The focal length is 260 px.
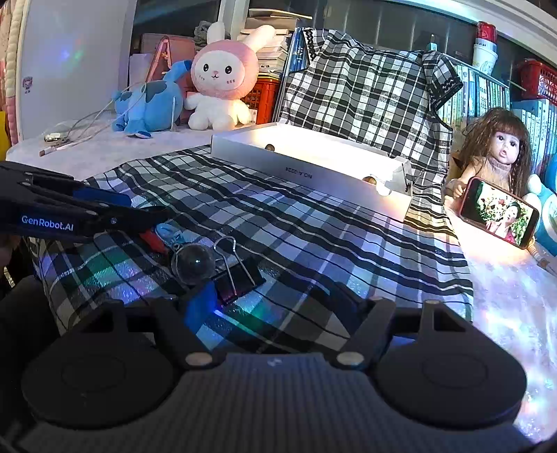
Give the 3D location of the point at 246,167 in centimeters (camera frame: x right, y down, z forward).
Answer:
(-4.2, -7.9, 37.2)

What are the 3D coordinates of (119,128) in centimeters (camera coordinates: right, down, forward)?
(-37.6, -22.4, 51.3)

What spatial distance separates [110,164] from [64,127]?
1.162 feet

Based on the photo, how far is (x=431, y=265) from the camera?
0.743 feet

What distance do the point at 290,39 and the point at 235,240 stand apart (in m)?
0.599

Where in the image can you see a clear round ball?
(193, 267)

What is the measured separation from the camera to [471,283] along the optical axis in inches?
7.37

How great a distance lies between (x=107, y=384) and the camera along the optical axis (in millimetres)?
40

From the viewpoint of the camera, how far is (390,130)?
486 mm

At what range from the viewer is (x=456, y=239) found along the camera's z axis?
0.879 feet

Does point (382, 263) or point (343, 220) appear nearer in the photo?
point (382, 263)

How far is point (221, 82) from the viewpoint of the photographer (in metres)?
0.522

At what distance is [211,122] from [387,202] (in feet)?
1.525

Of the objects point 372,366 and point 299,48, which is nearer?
point 372,366

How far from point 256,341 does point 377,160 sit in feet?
1.467

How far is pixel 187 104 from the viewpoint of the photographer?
57.8 cm

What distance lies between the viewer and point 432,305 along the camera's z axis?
0.078 meters

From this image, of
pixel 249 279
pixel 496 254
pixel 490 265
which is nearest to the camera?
pixel 249 279
